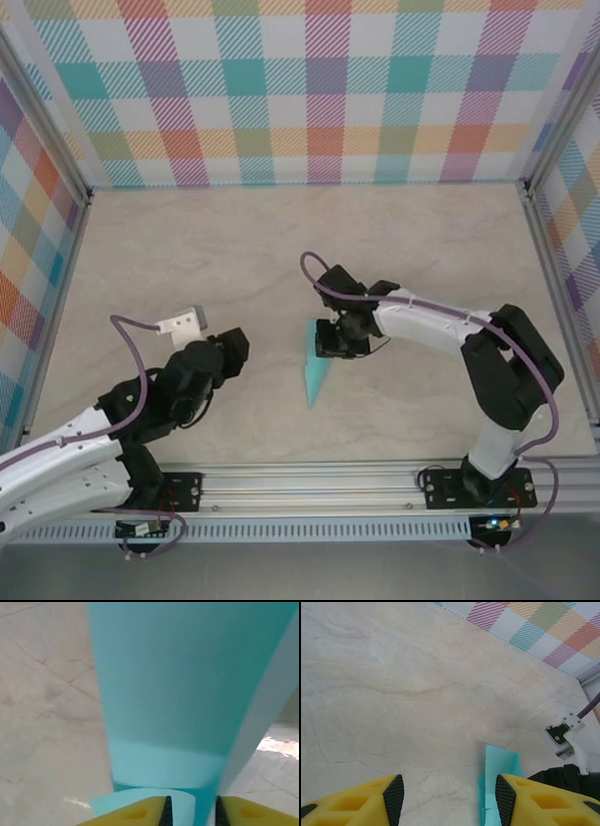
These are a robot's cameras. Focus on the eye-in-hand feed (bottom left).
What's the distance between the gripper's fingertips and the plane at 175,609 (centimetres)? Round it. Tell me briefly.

approx 6 cm

